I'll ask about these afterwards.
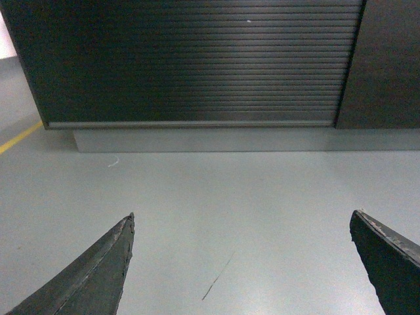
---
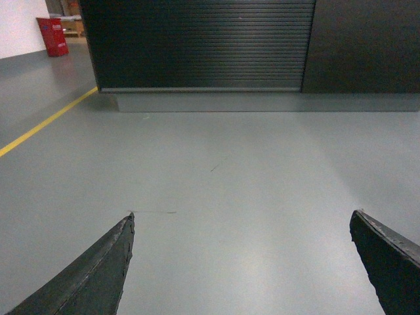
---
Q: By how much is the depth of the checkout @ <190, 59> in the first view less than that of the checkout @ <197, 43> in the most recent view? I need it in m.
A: 0.51 m
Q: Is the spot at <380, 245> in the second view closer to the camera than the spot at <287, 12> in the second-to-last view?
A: yes
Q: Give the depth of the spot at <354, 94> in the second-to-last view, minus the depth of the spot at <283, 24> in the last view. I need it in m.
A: -0.39 m
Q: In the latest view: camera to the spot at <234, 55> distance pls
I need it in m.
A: 1.62 m
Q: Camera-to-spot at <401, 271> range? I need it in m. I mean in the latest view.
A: 0.07 m
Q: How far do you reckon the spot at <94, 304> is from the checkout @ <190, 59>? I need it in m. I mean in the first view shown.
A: 1.11 m
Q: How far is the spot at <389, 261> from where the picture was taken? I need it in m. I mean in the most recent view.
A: 0.08 m
